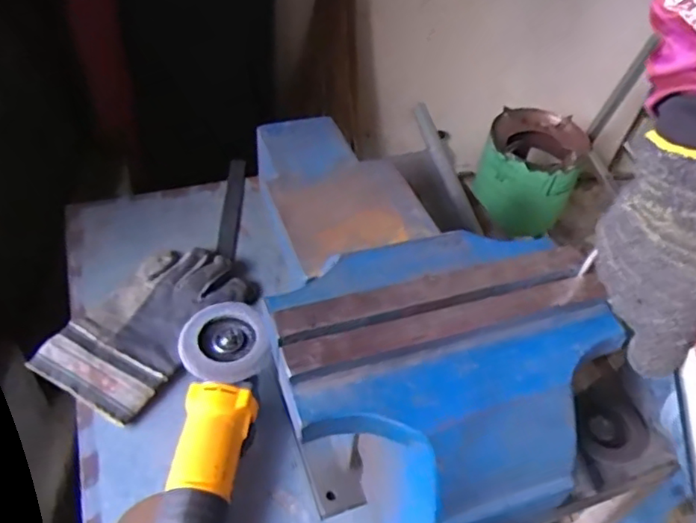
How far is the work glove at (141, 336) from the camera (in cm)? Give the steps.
Endpoints: (73, 396), (219, 254)
Physical span ≈ 24.6 cm
Span in pixels = √((219 − 73)² + (396 − 254)²) = 204 px
Focal length ≈ 580 px
Distance = focal length × physical span / span in pixels = 580 × 24.6 / 204 = 69.9 cm
